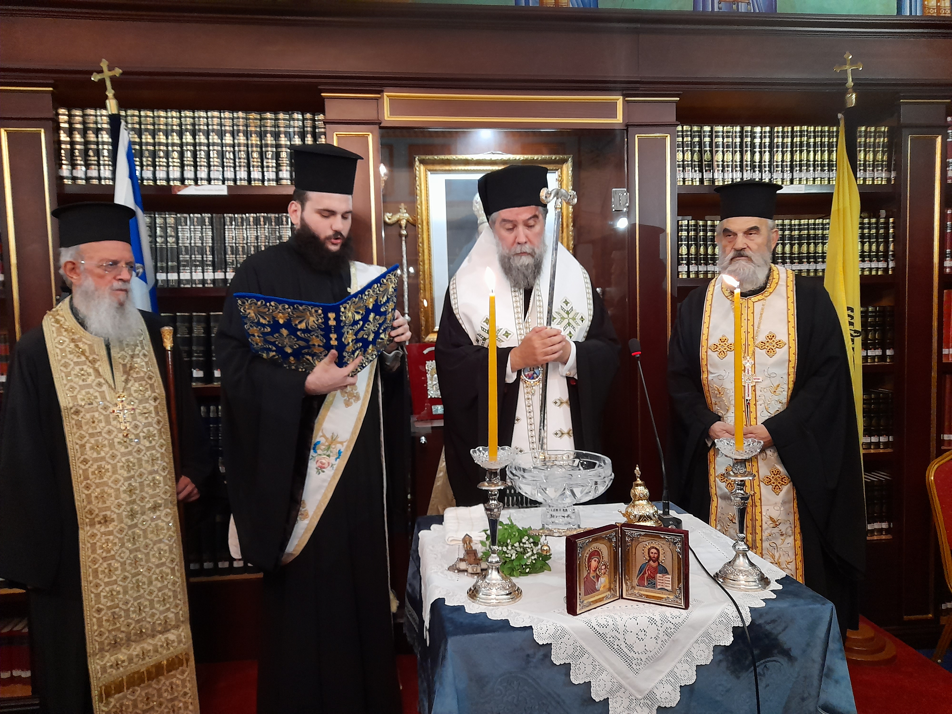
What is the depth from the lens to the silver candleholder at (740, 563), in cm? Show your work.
Opposite edges: (744, 439), (743, 591)
Real span parallel to the image plane ≈ 31.2 cm
Span in pixels = √((744 − 743)² + (591 − 439)²) = 152 px
Focal length ≈ 690 px
Depth = focal length × real span ÷ span in pixels = 690 × 31.2 ÷ 152 = 141.6 cm
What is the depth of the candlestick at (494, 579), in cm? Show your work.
Opposite edges: (497, 447), (497, 605)
Real span parallel to the image plane ≈ 31.5 cm
Span in pixels = 605 − 447 = 158 px
Depth = focal length × real span ÷ span in pixels = 690 × 31.5 ÷ 158 = 137.6 cm
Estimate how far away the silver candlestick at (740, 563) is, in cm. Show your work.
Opposite edges: (744, 439), (743, 591)
Real span parallel to the image plane ≈ 31.3 cm
Span in pixels = √((744 − 743)² + (591 − 439)²) = 152 px
Depth = focal length × real span ÷ span in pixels = 690 × 31.3 ÷ 152 = 142.1 cm
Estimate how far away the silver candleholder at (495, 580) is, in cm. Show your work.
Opposite edges: (488, 446), (493, 606)
Real span parallel to the image plane ≈ 31.7 cm
Span in pixels = √((493 − 488)² + (606 − 446)²) = 160 px
Depth = focal length × real span ÷ span in pixels = 690 × 31.7 ÷ 160 = 136.7 cm
